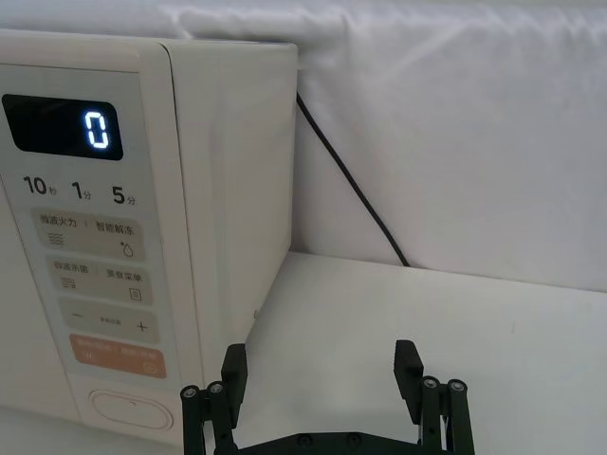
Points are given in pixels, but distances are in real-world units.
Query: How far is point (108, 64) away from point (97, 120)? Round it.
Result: 2 centimetres
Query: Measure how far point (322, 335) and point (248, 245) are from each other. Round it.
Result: 13 centimetres
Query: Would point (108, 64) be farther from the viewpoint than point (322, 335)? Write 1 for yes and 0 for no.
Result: 0
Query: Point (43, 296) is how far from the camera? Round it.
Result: 20 centimetres
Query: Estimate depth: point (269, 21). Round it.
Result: 38 centimetres
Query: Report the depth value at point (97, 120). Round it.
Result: 15 centimetres
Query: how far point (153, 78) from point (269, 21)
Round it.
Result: 28 centimetres
